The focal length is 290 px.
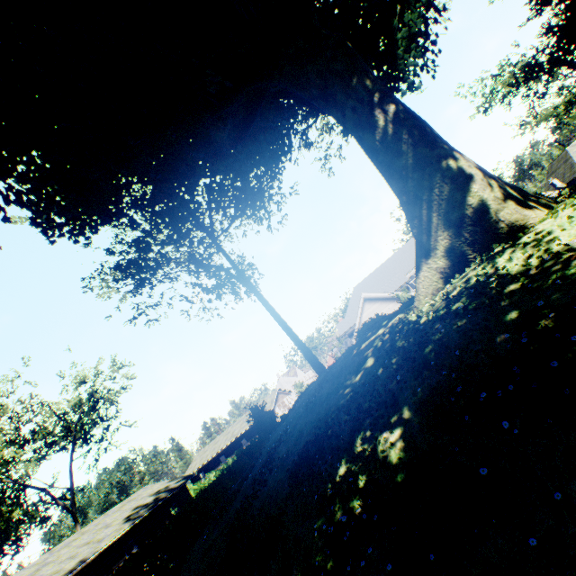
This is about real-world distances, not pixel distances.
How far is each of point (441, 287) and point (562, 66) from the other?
117 feet

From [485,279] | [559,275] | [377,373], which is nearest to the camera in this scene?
[559,275]

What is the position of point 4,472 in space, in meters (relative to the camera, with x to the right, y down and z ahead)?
(-29.01, 18.89, 29.42)

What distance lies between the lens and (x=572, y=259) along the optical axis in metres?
4.67

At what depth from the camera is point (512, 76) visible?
26906 mm

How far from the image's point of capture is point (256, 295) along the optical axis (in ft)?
70.5

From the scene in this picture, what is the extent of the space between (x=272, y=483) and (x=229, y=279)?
1615cm

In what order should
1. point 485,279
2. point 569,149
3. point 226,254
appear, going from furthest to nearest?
point 569,149 > point 226,254 > point 485,279

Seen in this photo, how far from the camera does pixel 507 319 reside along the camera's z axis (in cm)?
496

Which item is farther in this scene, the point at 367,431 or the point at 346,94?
the point at 346,94

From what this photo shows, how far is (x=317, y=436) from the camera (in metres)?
8.15

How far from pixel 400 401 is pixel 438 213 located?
5.11 metres

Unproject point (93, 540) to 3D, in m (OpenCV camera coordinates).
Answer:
(-14.44, 18.71, 21.34)

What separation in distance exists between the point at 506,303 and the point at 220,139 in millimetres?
15705

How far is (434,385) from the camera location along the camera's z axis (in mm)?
5406

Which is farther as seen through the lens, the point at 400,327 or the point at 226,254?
the point at 226,254

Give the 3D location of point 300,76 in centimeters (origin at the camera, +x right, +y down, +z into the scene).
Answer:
(41, -722, 981)

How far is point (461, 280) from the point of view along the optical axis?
23.3ft

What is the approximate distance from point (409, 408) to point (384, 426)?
2.17ft

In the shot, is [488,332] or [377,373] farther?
[377,373]

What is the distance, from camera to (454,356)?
539cm

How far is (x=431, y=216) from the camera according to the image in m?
7.95

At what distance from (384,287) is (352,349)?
1107 inches
